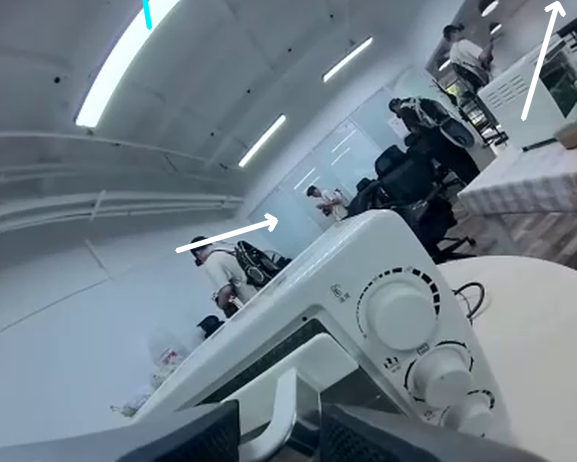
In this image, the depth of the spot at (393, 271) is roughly 0.12m.
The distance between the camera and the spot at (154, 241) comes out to 3.15m.
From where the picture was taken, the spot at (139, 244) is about 2.86m away.
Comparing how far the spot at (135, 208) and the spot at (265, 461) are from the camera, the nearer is the spot at (265, 461).
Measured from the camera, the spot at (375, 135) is 5.04m away.
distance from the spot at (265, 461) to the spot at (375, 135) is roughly 5.82m
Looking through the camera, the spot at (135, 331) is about 1.88m away.
